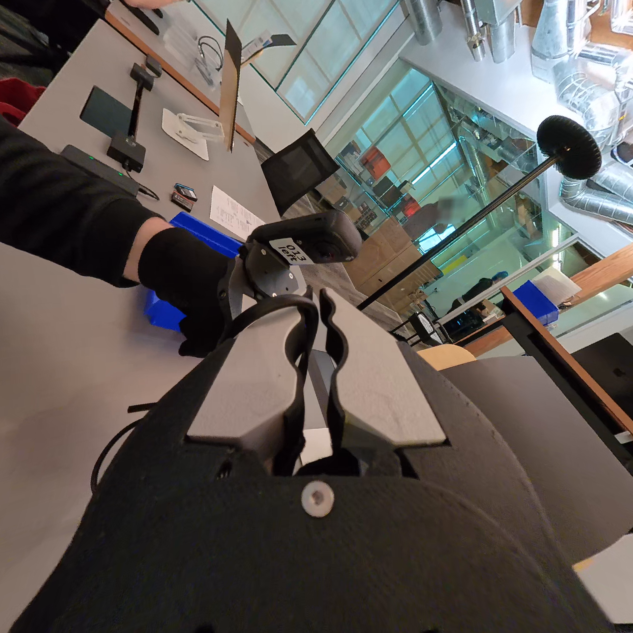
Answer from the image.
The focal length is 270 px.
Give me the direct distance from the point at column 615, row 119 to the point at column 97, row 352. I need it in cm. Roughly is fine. 372 centimetres
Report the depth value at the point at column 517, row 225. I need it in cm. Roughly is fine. 431 centimetres
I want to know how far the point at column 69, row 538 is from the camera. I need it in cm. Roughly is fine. 25 centimetres
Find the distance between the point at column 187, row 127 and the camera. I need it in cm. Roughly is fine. 106 centimetres
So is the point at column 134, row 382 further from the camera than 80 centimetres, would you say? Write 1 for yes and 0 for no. 0
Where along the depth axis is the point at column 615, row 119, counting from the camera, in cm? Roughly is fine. 219 centimetres
